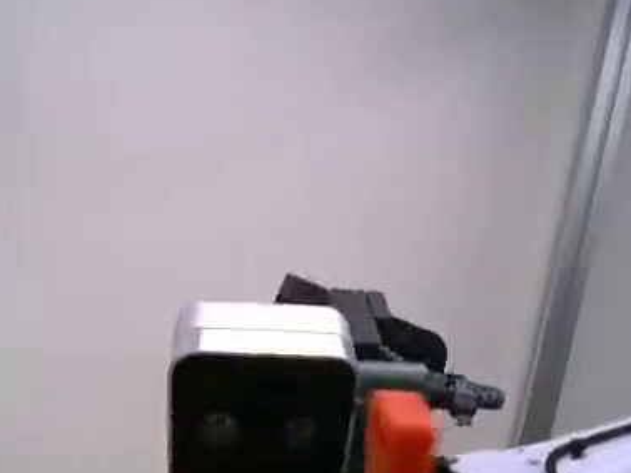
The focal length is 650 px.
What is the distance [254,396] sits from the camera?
5.61 inches

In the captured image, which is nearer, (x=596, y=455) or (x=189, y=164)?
(x=596, y=455)

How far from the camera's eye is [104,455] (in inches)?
37.22

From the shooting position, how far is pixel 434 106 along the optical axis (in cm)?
93.4

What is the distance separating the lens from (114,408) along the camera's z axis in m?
0.944

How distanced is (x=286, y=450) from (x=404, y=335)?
114 millimetres

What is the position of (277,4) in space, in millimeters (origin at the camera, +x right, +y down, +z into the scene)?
(-54, -318, 931)

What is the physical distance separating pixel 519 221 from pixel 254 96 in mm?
410

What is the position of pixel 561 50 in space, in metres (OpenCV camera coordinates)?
(0.331, -0.248, 0.932)

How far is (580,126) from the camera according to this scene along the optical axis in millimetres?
926

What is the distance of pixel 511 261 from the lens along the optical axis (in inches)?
36.85

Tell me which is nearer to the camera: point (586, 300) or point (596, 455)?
point (596, 455)

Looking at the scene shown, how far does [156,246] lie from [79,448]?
1.093 ft

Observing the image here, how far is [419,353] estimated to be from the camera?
0.846 feet

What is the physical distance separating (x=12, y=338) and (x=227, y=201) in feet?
1.271

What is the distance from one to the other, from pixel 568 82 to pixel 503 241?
0.230 m

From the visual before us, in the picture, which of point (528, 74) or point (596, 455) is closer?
point (596, 455)

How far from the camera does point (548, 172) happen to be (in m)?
0.934

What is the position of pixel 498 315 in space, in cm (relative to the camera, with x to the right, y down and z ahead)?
(25.8, 11.3, 93.7)

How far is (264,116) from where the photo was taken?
93.5 centimetres

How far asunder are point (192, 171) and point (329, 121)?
206mm
